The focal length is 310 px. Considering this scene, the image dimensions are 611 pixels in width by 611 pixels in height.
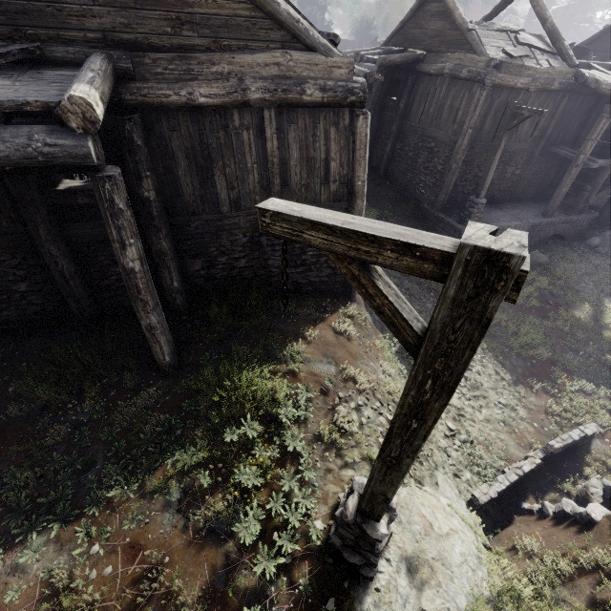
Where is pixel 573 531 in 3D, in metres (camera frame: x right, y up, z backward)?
(4.86, -4.09, -5.54)

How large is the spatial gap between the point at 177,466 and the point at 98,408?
212cm

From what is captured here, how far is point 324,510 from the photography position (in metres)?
4.73

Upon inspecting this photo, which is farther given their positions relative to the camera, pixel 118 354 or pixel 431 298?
pixel 431 298

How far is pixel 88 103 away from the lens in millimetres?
3758

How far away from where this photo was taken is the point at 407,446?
2.53 meters

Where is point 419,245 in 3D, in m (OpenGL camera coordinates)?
(0.61, 0.32, -1.63)

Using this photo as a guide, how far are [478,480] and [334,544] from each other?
5152mm

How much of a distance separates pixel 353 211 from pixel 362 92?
2531 millimetres

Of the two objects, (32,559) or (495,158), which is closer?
(32,559)

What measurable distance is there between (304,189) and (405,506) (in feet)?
21.9

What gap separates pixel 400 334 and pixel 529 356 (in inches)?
455

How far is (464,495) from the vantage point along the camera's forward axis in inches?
272

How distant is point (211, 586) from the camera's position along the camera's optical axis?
3969 millimetres

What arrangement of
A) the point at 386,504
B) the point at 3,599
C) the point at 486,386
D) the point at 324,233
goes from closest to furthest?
the point at 324,233 < the point at 386,504 < the point at 3,599 < the point at 486,386

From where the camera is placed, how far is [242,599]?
12.8ft

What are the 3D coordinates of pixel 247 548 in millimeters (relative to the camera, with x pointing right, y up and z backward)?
(-811, -3411, -4289)

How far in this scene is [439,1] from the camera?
1373 cm

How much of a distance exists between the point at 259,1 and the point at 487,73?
1145 centimetres

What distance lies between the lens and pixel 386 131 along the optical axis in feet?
59.8

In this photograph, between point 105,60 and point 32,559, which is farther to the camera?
point 105,60

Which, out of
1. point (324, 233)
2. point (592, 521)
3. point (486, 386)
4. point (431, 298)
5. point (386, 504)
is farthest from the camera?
point (431, 298)

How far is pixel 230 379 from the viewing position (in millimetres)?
6434
